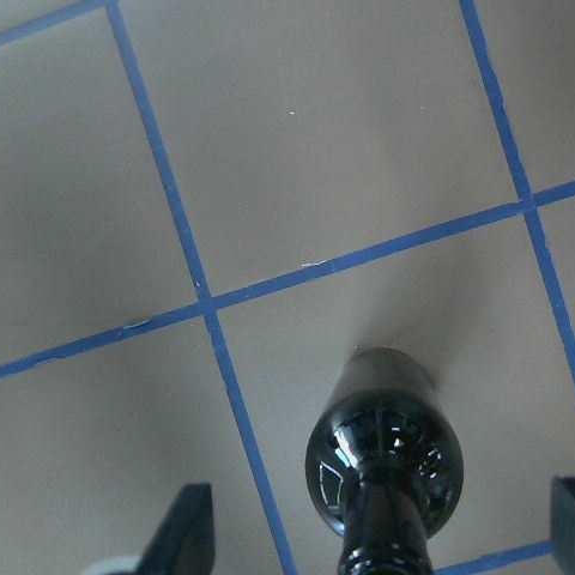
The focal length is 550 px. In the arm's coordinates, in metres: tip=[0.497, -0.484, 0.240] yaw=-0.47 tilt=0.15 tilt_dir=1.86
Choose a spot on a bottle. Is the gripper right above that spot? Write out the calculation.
Bottle: pixel (383, 458)
Going straight down, the gripper lands at: (384, 425)
Gap right in the image: about -0.001 m
Gap up in the image: about -0.012 m
Image right, in the arm's axes = (cos(yaw), sin(yaw)) = (cos(-0.47), sin(-0.47)) = (0.892, -0.453)
Image up, in the arm's axes = (-sin(yaw), cos(yaw)) = (0.453, 0.892)
Move = gap right * image right + gap up * image up = -0.001 * (0.892, -0.453) + (-0.012) * (0.453, 0.892) = (-0.006, -0.010) m
New position = tip + move = (0.497, -0.484) + (-0.006, -0.010) = (0.491, -0.494) m
Distance to move = sqrt((-0.006)^2 + (-0.010)^2) = 0.012 m
Lined up (within 0.02 m)? 0.012 < 0.02, so yes
